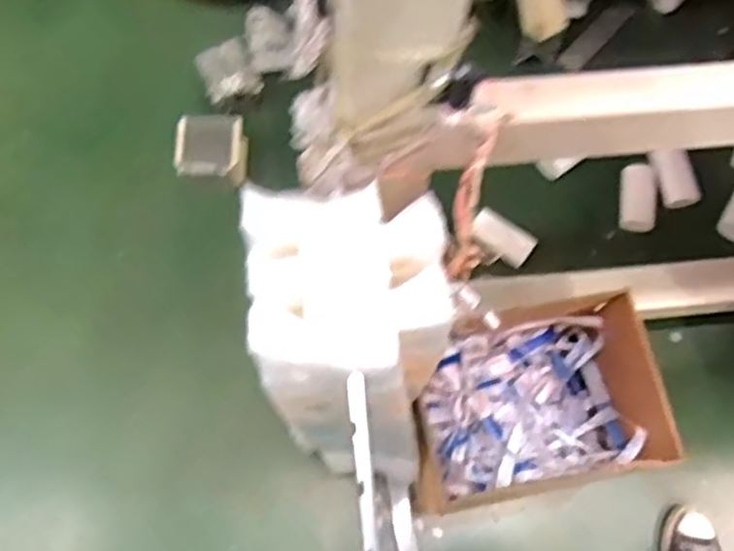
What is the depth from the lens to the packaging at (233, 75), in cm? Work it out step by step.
Opposite edges: (230, 38), (252, 96)
Actual size across the view ≈ 13.3 cm
Size in pixels = √((252 - 230)² + (96 - 38)²) = 62 px
Focal length ≈ 710 px
Depth = focal length × actual size / size in pixels = 710 × 13.3 / 62 = 152.3 cm
